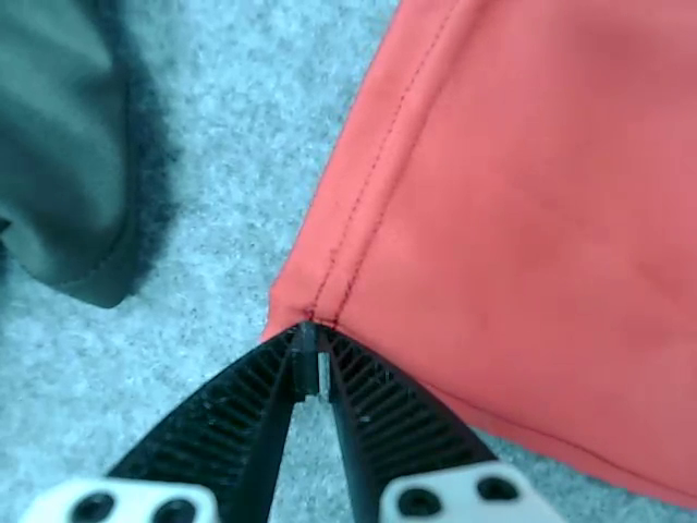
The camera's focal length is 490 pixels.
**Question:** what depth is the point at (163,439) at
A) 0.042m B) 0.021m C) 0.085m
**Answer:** C

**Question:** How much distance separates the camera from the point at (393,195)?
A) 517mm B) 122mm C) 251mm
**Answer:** B

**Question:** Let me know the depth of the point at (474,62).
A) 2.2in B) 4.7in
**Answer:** B

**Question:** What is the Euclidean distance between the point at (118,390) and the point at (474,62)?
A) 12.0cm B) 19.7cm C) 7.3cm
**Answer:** A

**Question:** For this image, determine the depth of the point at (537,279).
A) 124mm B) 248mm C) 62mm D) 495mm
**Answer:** A

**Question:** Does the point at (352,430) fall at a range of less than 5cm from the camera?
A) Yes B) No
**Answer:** B

